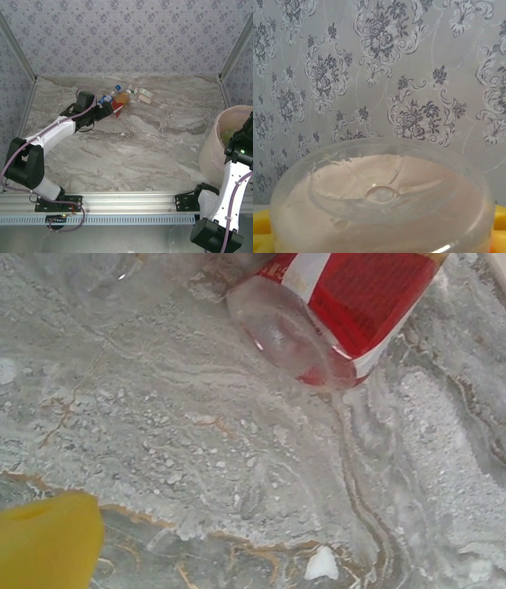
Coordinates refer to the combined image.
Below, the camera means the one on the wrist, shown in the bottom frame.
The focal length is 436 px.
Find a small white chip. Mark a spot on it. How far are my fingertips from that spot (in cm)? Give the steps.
Where the fingertips would meet: pixel (312, 519), depth ≈ 9.3 cm
Small white chip: pixel (321, 563), depth ≈ 23.3 cm
Forward = object depth − fingertip depth = 23.3 − 9.3 = 14.0 cm
Right of the fingertips ≈ 0.7 cm
Down from the fingertips ≈ 7.7 cm
Total distance = √(forward² + right² + down²) = √(14.0² + 0.7² + 7.7²) = 16.0 cm
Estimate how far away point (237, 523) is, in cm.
21.0
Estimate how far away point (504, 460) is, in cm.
31.9
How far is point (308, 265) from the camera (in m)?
0.167
